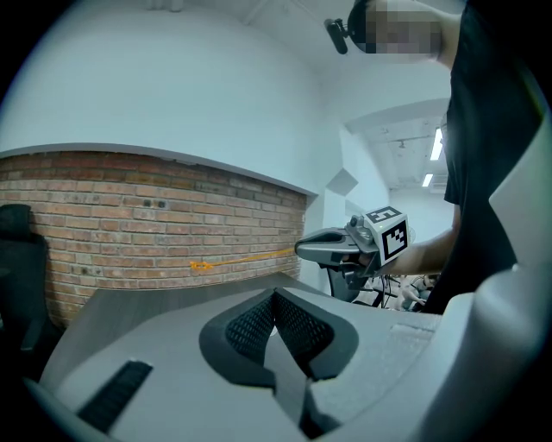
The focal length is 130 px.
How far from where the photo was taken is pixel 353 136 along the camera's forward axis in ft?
3.611

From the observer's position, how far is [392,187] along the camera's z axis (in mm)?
3932

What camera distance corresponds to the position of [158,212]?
50.6 centimetres

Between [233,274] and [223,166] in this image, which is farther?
[233,274]

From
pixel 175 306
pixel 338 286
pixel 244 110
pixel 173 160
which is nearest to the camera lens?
pixel 175 306

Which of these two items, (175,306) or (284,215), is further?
(284,215)

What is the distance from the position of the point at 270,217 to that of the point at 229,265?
0.429 metres

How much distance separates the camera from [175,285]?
1.822 feet

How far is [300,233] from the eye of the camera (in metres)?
1.151

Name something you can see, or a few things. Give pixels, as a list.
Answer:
- red brick wall (129, 224)

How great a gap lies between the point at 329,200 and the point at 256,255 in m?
0.759

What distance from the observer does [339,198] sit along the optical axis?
3.906ft

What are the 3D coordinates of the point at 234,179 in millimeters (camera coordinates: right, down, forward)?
(-258, -252, 749)

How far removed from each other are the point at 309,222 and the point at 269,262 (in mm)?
495

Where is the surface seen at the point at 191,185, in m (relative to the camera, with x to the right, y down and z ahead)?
(-0.450, -0.191, 0.600)

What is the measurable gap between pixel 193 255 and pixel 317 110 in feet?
5.379

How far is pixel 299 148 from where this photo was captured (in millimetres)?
914

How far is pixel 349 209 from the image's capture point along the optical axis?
67.31 inches
